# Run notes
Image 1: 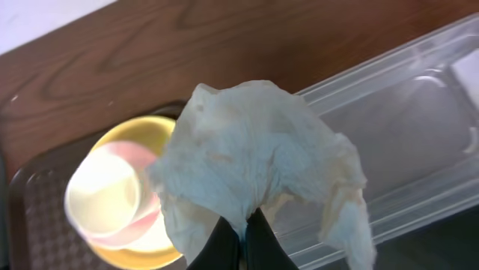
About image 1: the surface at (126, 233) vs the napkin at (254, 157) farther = The surface at (126, 233)
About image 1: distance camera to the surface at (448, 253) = 258 mm
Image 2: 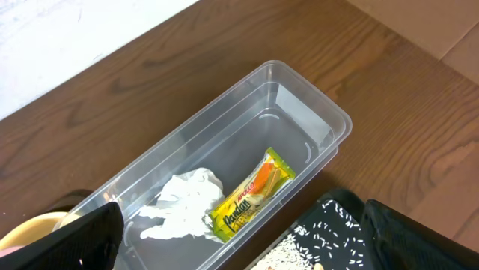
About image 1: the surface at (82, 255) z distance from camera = 319 mm
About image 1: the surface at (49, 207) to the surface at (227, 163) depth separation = 250 mm
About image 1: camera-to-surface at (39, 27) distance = 389 mm
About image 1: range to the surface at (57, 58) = 393 mm
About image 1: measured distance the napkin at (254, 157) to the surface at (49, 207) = 381 mm
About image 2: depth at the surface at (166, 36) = 479 mm
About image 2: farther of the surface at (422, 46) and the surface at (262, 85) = The surface at (422, 46)
